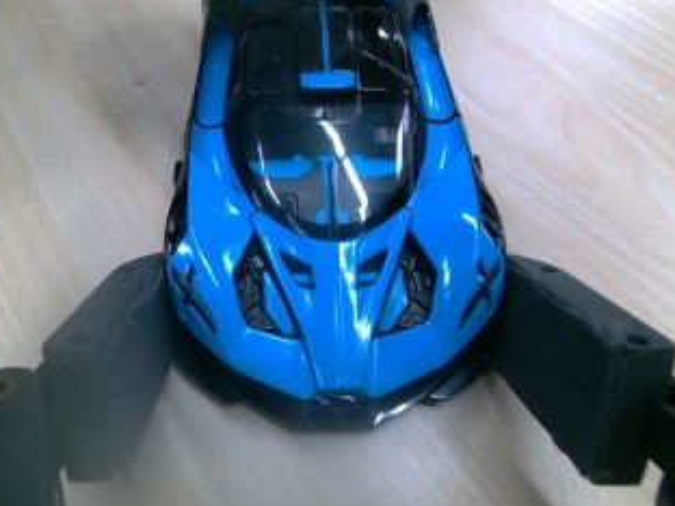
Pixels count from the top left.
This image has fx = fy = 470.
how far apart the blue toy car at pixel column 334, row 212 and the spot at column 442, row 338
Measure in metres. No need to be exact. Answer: 0.03 m
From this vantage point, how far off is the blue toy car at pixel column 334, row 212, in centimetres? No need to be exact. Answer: 10 cm
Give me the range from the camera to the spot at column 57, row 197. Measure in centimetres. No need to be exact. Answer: 12 cm
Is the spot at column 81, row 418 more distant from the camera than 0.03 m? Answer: yes
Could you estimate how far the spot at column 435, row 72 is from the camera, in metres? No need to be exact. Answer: 0.12 m
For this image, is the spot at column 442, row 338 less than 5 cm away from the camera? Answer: no
